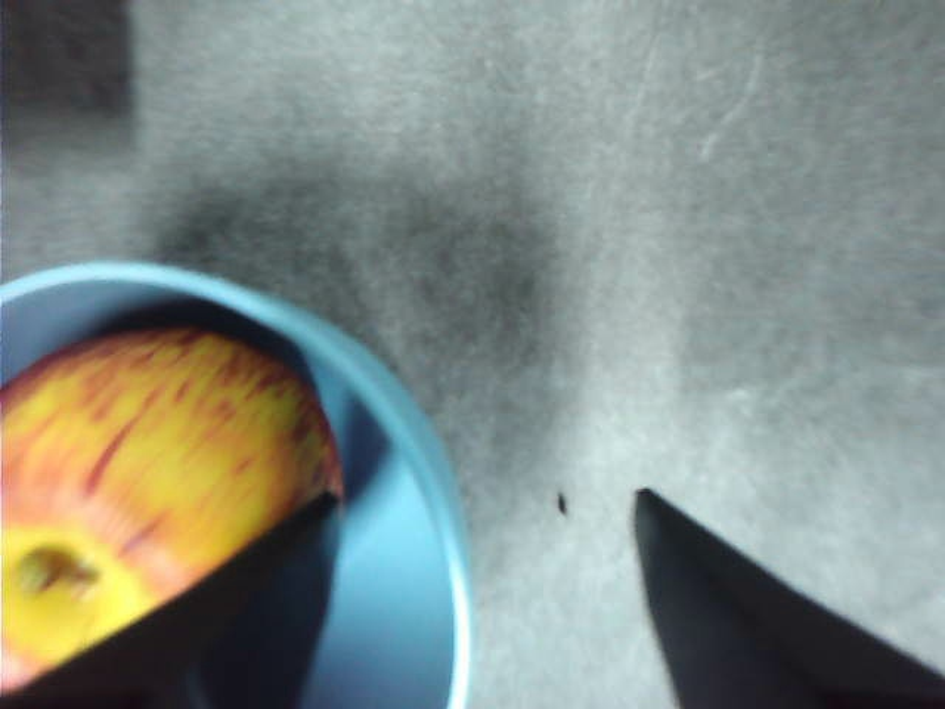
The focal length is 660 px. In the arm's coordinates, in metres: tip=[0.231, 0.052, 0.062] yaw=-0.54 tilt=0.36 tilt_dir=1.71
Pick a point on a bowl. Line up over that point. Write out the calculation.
Bowl: at (399, 545)
Where the gripper would land: (489, 512)
Gap right in the image ≈ -0.026 m
Gap up in the image ≈ -0.017 m
Image right, in the arm's axes = (cos(yaw), sin(yaw)) = (cos(-0.54), sin(-0.54)) = (0.858, -0.514)
Image up, in the arm's axes = (-sin(yaw), cos(yaw)) = (0.514, 0.858)
Move = gap right * image right + gap up * image up = -0.026 * (0.858, -0.514) + (-0.017) * (0.514, 0.858) = (-0.031, -0.001) m
Target = tip + move = (0.231, 0.052) + (-0.031, -0.001) = (0.200, 0.051) m
Distance to move = sqrt((-0.031)^2 + (-0.001)^2) = 0.031 m
Lined up before moving (within 0.02 m)? 0.031 >= 0.02, so no
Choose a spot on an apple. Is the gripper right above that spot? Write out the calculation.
Apple: at (148, 429)
Where the gripper would land: (489, 512)
Gap right in the image ≈ -0.052 m
Gap up in the image ≈ 0.018 m
Image right, in the arm's axes = (cos(yaw), sin(yaw)) = (cos(-0.54), sin(-0.54)) = (0.858, -0.514)
Image up, in the arm's axes = (-sin(yaw), cos(yaw)) = (0.514, 0.858)
Move = gap right * image right + gap up * image up = -0.052 * (0.858, -0.514) + 0.018 * (0.514, 0.858) = (-0.035, 0.042) m
Target = tip + move = (0.231, 0.052) + (-0.035, 0.042) = (0.196, 0.094) m
Distance to move = sqrt((-0.035)^2 + 0.042^2) = 0.055 m
Lined up (within 0.02 m)? 0.055 >= 0.02, so no
